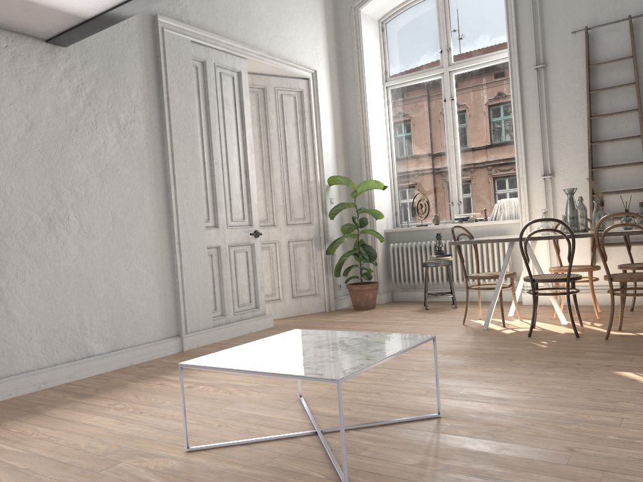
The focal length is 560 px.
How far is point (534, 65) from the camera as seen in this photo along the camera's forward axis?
589 cm

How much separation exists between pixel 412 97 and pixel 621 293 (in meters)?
4.09

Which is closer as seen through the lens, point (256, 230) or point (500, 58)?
point (256, 230)

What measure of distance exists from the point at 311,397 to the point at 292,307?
3353 mm

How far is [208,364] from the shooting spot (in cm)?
237

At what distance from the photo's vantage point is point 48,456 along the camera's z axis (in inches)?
99.6

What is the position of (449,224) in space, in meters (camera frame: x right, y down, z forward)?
(1.55, -0.25, 6.75)

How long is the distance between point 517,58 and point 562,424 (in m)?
4.60

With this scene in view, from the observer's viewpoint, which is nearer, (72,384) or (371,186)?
(72,384)

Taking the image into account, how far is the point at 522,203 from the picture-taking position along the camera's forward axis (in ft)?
19.8

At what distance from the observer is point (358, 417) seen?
9.04 ft

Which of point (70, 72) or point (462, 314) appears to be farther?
point (462, 314)

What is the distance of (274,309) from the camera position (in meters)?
6.36

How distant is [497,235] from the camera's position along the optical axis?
649cm

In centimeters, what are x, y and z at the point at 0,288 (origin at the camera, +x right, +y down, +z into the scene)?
(-211, 28, 367)

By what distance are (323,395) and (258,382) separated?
0.58 metres

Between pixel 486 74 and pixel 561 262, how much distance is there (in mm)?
2600

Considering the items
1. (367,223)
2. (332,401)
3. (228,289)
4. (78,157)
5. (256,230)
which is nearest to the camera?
(332,401)

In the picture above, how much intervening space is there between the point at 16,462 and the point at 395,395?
6.14 feet

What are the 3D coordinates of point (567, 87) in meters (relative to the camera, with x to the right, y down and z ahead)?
(2.53, -1.63, 5.72)

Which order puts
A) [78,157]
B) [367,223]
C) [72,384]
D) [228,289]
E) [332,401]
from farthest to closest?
[367,223], [228,289], [78,157], [72,384], [332,401]

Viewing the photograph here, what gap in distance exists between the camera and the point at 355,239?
7279 mm

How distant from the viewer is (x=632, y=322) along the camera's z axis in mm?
4644
